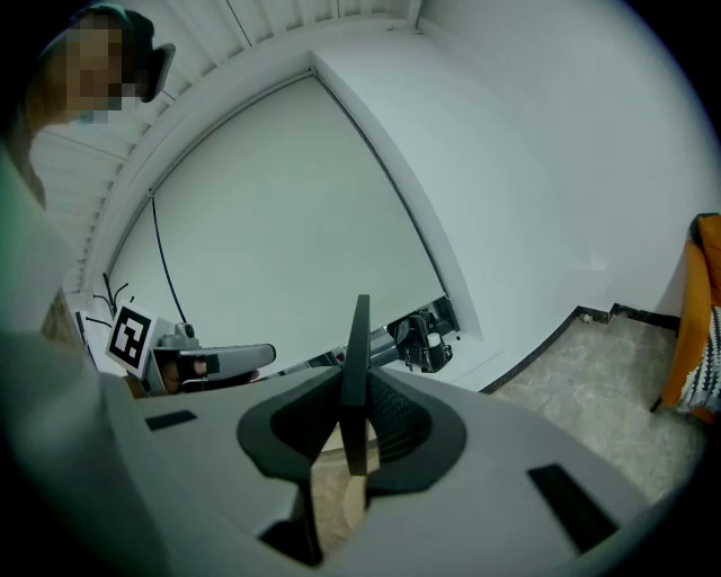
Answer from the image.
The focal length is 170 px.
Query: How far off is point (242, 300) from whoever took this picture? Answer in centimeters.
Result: Roughly 90.1 cm.
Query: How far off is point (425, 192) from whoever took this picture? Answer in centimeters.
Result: Roughly 66.8 cm.
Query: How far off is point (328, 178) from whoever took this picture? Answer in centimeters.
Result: Roughly 85.3 cm.
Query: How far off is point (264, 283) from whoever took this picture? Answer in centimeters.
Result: Roughly 89.4 cm.
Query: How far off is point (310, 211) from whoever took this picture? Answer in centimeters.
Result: Roughly 86.6 cm.
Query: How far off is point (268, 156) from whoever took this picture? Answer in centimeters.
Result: Roughly 83.0 cm.
